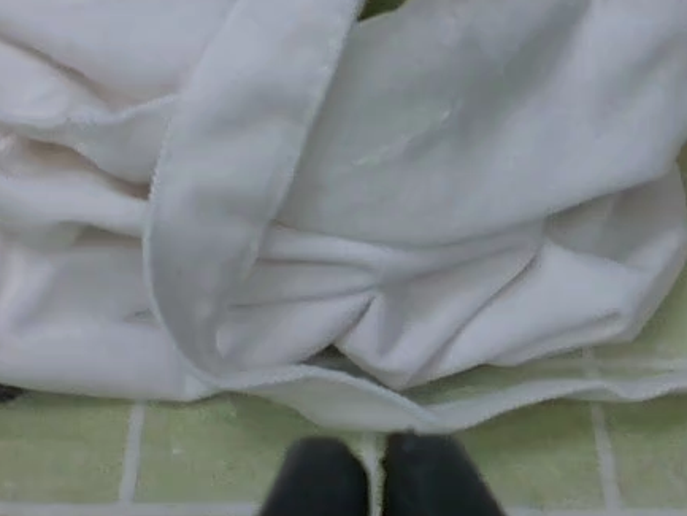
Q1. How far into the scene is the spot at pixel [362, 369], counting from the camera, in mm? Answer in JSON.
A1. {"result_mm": 301}

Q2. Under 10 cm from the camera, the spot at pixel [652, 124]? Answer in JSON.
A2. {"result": false}

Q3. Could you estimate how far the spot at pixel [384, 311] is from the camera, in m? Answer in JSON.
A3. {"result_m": 0.277}

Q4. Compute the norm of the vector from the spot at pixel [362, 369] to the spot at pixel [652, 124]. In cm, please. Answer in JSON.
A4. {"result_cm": 7.8}

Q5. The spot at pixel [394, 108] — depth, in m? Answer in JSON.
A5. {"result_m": 0.253}

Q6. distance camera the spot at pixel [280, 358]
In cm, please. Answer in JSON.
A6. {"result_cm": 28.1}

